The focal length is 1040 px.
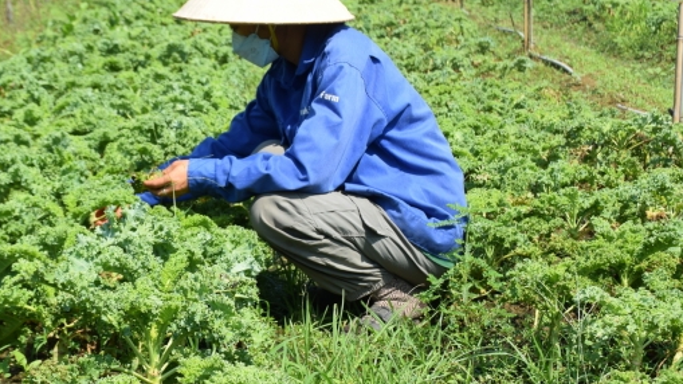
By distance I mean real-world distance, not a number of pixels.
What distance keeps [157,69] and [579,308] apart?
4.86m

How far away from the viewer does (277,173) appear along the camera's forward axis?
4343mm

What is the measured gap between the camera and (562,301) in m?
4.03

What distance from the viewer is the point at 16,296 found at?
3.60 metres

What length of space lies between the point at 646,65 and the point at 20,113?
7015 millimetres

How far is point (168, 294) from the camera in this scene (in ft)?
11.8

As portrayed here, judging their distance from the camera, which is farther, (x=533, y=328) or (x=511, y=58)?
(x=511, y=58)

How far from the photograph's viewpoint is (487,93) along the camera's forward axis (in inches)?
320

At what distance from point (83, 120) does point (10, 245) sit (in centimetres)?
238

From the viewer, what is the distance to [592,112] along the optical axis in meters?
7.58

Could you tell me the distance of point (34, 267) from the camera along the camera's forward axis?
146 inches

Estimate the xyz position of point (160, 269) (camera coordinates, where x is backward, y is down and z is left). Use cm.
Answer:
(-383, 29, 67)

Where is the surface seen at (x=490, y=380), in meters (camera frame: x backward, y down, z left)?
(-4.01, 0.72, -0.57)

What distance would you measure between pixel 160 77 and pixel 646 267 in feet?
15.0

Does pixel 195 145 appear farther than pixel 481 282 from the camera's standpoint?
Yes

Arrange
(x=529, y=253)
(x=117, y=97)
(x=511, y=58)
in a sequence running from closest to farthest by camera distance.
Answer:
(x=529, y=253) → (x=117, y=97) → (x=511, y=58)

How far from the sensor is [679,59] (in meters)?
7.53

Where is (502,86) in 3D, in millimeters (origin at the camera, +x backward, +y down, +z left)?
(-8619, -853, -1301)

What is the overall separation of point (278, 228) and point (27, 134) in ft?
7.27

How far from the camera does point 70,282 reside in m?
3.56

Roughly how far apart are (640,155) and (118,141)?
10.5 ft

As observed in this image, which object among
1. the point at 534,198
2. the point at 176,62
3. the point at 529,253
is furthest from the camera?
the point at 176,62

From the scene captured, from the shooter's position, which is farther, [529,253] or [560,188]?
[560,188]
